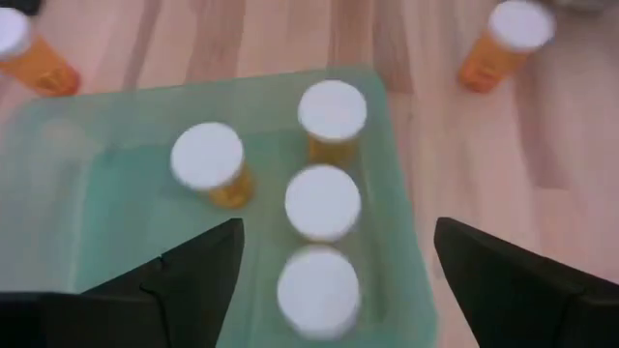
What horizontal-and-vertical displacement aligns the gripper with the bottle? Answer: 8 millimeters left / 54 millimeters down.
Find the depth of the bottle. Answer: About 166 millimeters.
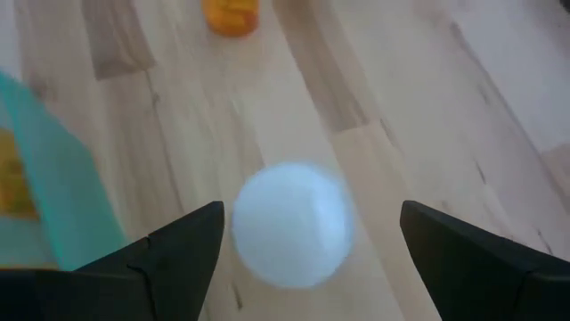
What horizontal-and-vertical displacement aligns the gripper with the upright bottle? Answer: 8 millimeters left / 0 millimeters down.
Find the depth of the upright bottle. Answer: About 101 millimeters.
